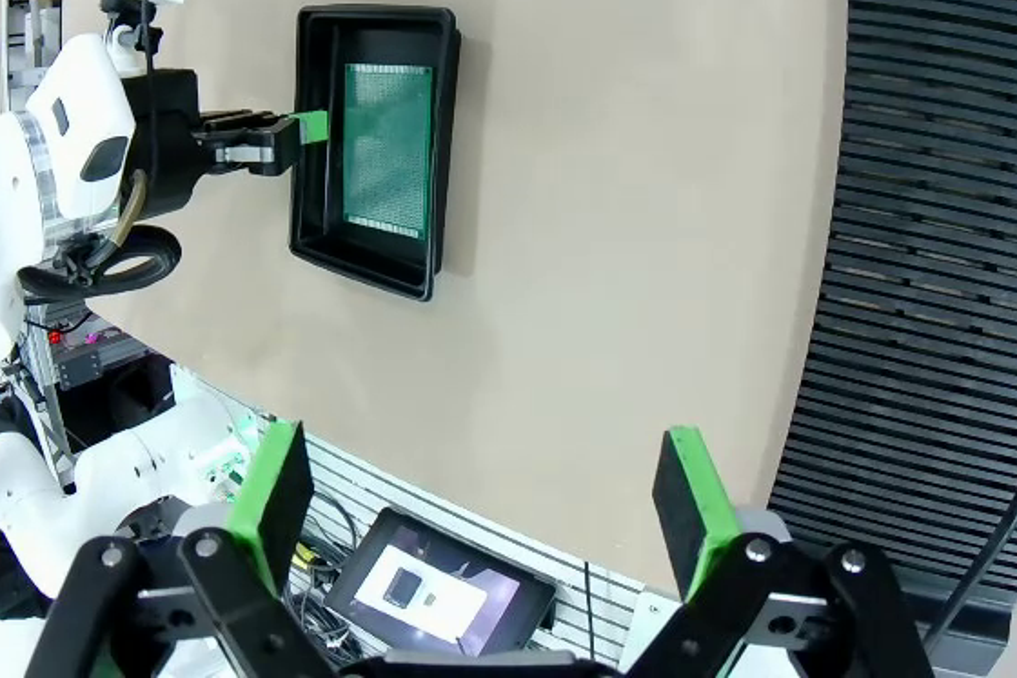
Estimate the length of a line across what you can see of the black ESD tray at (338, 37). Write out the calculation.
Actual size ≈ 18.9 cm
Edges: (368, 282), (380, 6)
Size in pixels = √((380 − 368)² + (282 − 6)²) = 276 px
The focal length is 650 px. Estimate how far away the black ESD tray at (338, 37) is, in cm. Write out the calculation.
Distance = focal length × actual size ÷ size in pixels = 650 × 18.9 ÷ 276 = 44.5 cm
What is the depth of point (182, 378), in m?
0.974
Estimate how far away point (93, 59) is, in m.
0.273
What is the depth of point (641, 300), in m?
0.372
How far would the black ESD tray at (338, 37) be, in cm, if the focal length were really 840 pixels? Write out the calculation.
Distance = focal length × actual size ÷ size in pixels = 840 × 18.9 ÷ 276 = 57.5 cm
